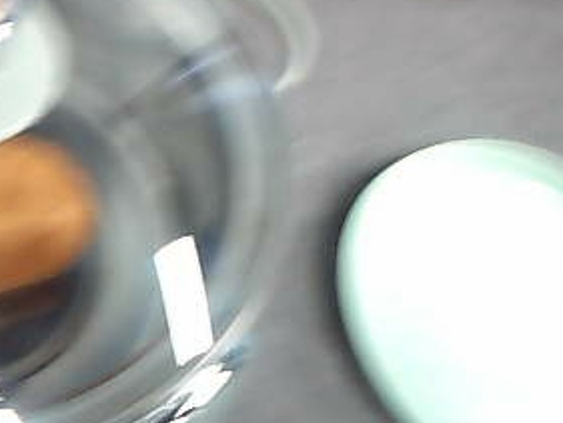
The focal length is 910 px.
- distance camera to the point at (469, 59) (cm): 59.4
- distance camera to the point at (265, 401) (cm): 42.8
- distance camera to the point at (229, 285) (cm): 30.0
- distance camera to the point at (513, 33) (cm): 62.1
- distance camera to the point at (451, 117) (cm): 56.2
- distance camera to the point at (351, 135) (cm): 53.1
